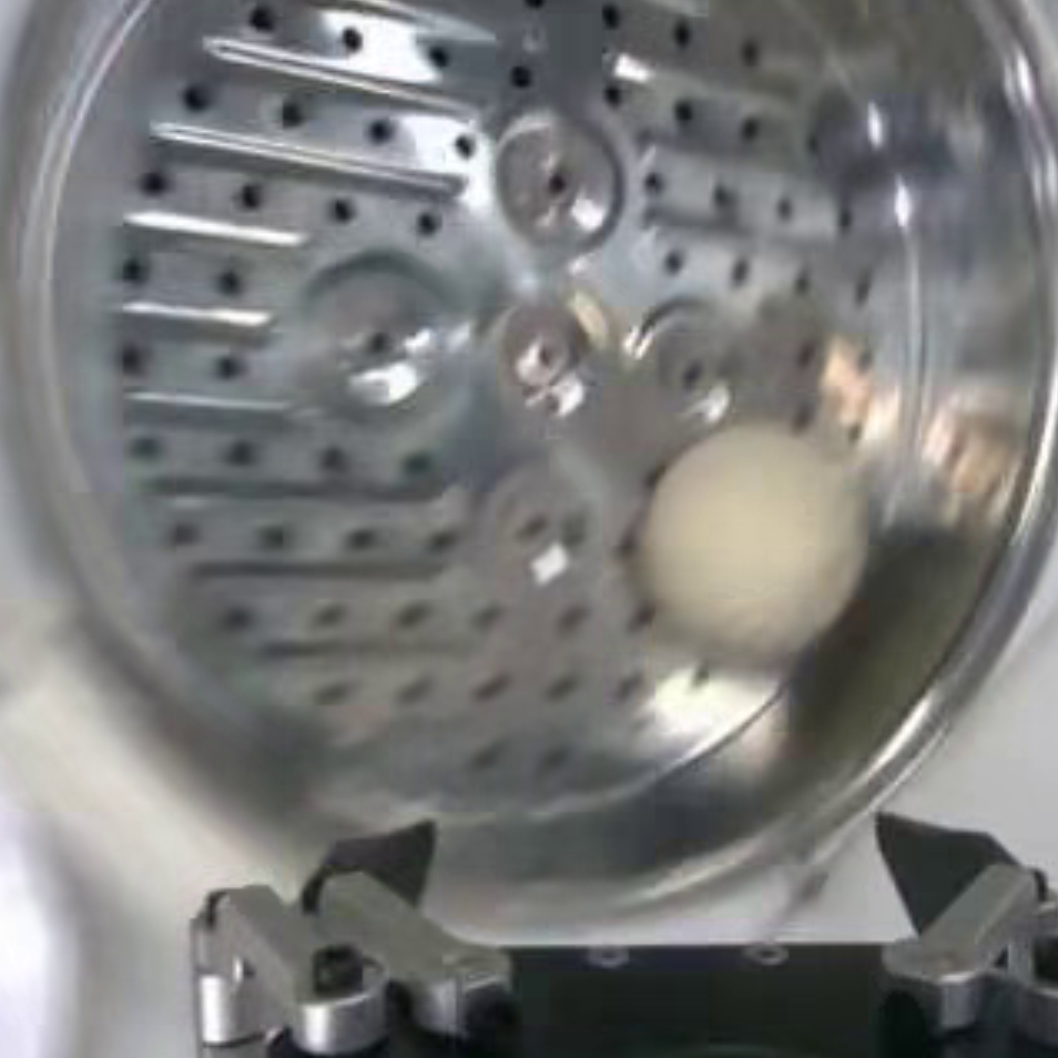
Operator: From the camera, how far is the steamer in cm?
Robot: 31.4
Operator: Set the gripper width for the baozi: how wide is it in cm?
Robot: 7.0
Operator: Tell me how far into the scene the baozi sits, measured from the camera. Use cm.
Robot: 33.3
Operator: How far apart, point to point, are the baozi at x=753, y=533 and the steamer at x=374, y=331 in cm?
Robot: 12.6
